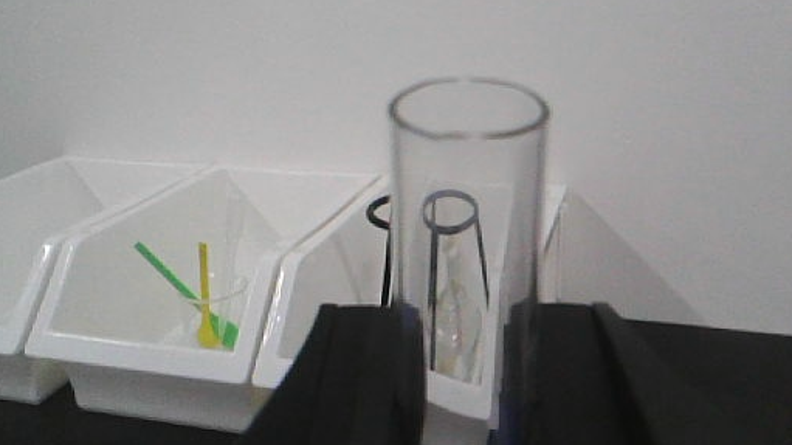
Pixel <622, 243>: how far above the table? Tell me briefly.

Its height is 6.3cm.

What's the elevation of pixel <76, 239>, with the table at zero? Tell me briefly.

It's 11.1cm up.

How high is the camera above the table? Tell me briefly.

The camera is at 30.2cm.

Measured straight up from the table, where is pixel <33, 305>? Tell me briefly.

It's 7.7cm up.

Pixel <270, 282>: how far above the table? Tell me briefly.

Its height is 10.0cm.

